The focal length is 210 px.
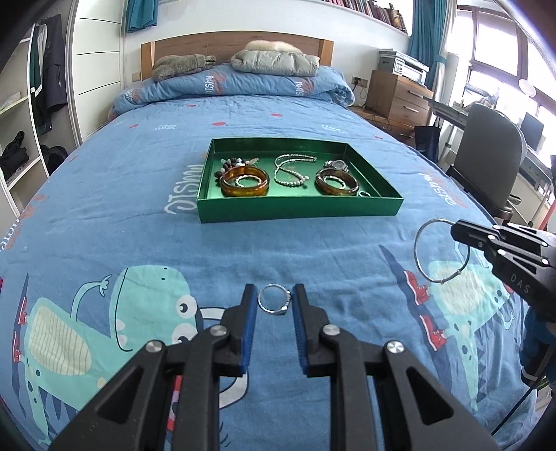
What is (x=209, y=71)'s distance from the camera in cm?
97.8

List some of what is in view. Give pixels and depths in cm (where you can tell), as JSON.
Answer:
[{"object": "bed", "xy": [138, 226], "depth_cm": 24.7}, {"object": "thin silver bangle", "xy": [438, 251]}, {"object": "watch", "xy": [336, 164], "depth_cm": 37.7}, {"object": "green tray", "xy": [298, 210], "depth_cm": 26.9}, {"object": "bead necklace", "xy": [289, 173]}, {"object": "small ring", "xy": [274, 304]}]

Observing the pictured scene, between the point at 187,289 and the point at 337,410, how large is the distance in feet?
0.616

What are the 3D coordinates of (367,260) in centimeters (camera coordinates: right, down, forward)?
(11.0, 3.1, 23.8)

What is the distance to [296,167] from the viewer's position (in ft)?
1.255

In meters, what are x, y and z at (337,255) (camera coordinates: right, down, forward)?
(0.073, 0.026, 0.240)

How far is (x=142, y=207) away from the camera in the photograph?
0.272m

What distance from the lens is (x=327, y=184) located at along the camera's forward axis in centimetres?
34.8

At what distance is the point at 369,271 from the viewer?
22.7 centimetres

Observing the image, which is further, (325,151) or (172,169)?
(325,151)

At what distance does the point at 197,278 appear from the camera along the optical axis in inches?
8.15

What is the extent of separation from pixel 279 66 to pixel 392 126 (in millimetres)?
1081

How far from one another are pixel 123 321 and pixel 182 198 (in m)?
0.191

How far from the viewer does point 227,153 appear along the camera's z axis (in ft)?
1.325

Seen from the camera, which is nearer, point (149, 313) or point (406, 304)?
point (149, 313)

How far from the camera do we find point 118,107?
0.864m

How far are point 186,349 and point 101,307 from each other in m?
0.182

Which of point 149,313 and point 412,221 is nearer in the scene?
point 149,313
